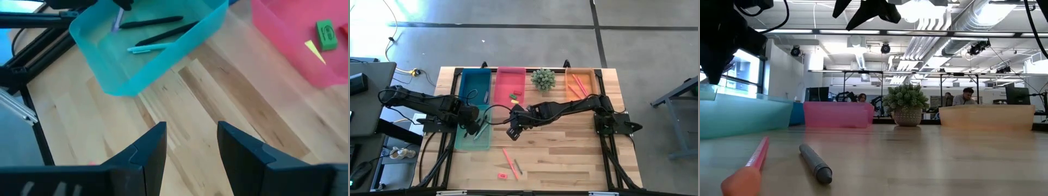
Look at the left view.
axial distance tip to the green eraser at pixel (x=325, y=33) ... 19.9 cm
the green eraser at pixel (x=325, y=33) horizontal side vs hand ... right
